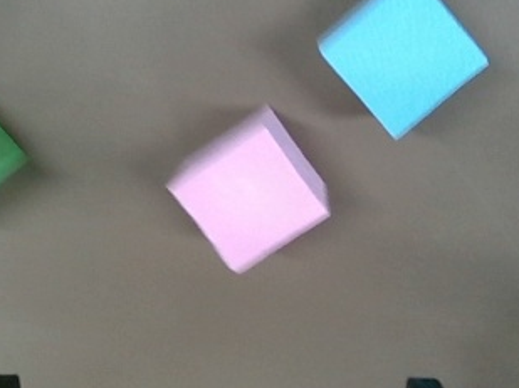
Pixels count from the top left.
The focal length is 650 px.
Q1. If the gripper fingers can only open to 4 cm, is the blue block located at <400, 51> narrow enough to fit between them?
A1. no

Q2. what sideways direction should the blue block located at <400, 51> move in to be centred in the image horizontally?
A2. left

